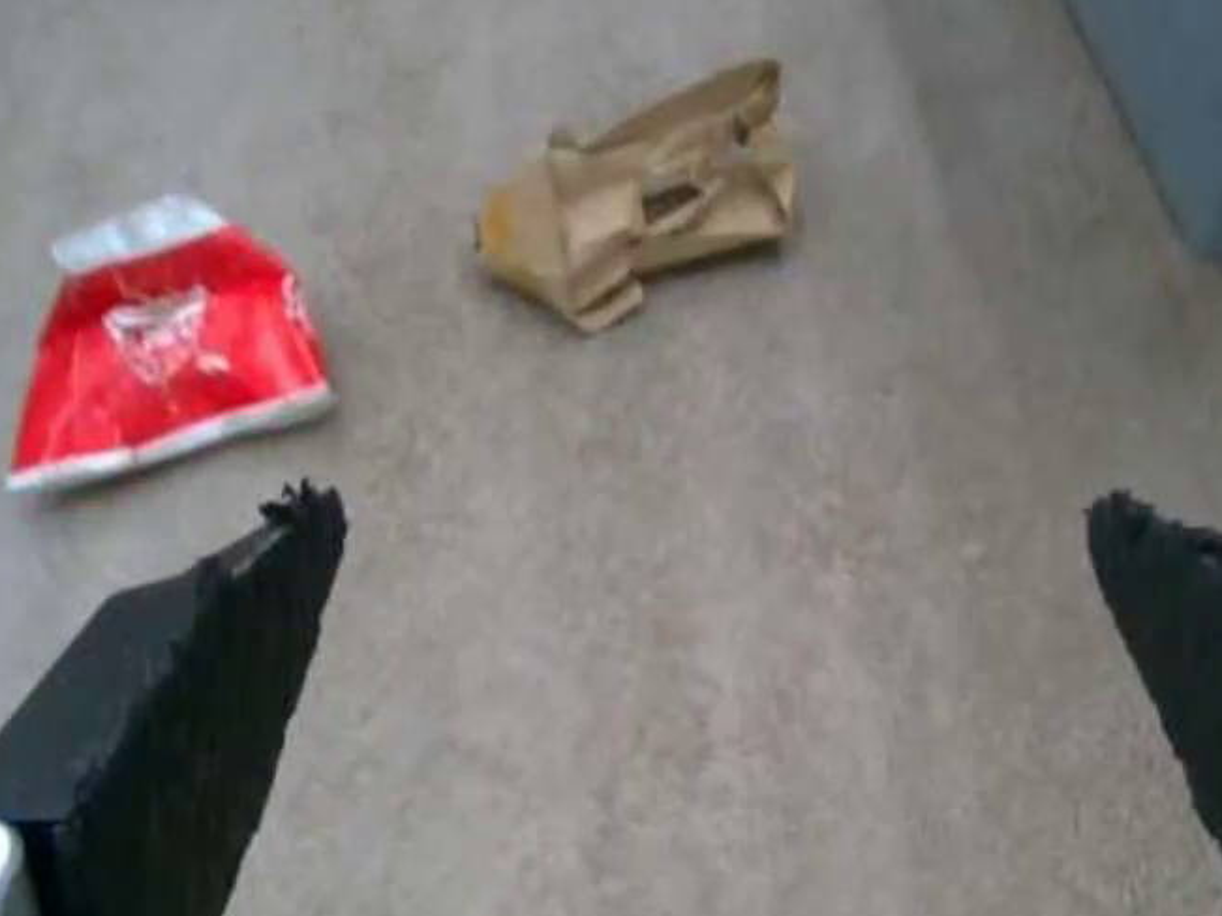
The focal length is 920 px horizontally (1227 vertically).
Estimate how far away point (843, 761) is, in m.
0.363
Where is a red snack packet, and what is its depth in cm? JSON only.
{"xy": [169, 340], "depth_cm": 46.0}
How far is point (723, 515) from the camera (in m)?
0.424
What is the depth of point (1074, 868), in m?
0.336
